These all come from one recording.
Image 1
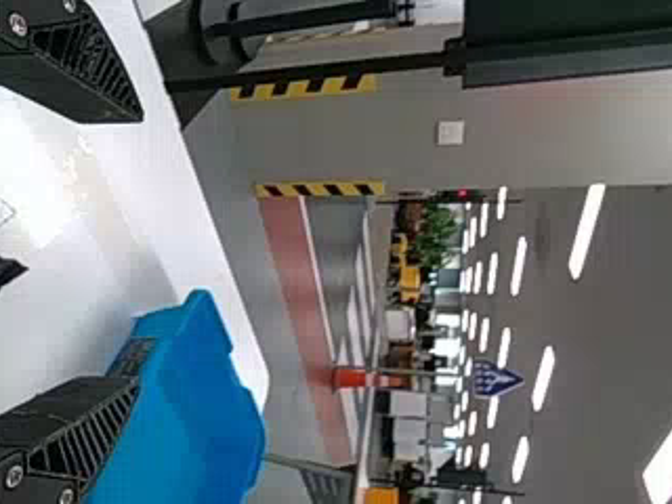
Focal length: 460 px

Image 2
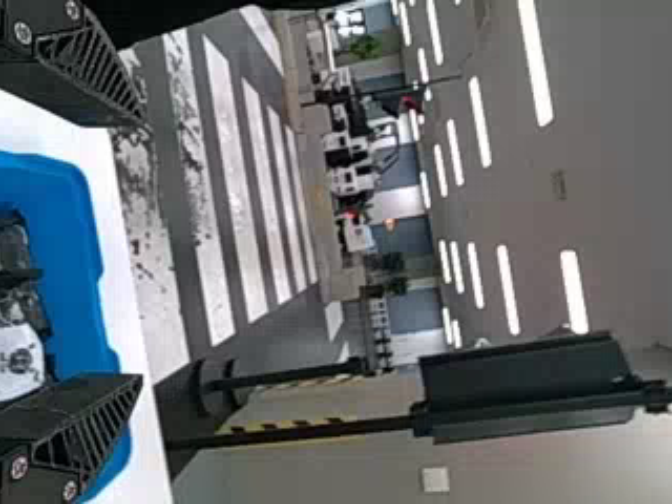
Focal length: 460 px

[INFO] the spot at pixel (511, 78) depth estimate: 5.07 m
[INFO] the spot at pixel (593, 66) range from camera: 3.30 m
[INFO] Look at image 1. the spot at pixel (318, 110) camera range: 2.40 m
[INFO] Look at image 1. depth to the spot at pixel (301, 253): 3.89 m
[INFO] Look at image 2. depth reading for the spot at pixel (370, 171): 9.51 m
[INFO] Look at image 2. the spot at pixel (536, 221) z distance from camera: 4.97 m
